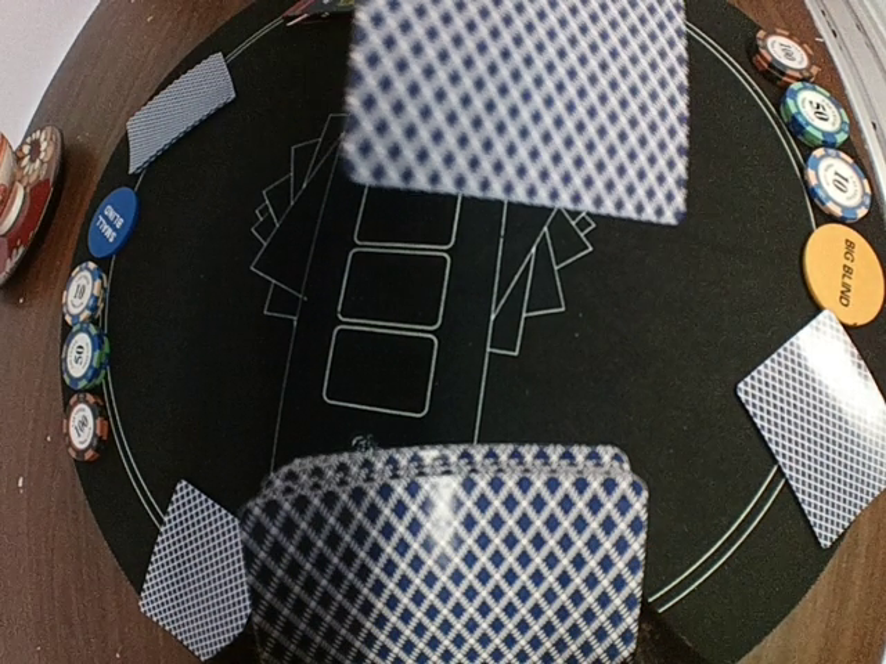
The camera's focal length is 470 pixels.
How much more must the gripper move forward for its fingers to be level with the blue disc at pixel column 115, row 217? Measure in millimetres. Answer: Close to 181 millimetres.
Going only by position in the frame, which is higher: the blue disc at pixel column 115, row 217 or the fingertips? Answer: The blue disc at pixel column 115, row 217 is higher in the frame.
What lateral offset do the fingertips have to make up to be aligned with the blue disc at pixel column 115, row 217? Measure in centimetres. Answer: From here, 21.8 centimetres left.
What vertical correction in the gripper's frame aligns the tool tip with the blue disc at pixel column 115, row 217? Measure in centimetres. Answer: It's 6.4 centimetres up.
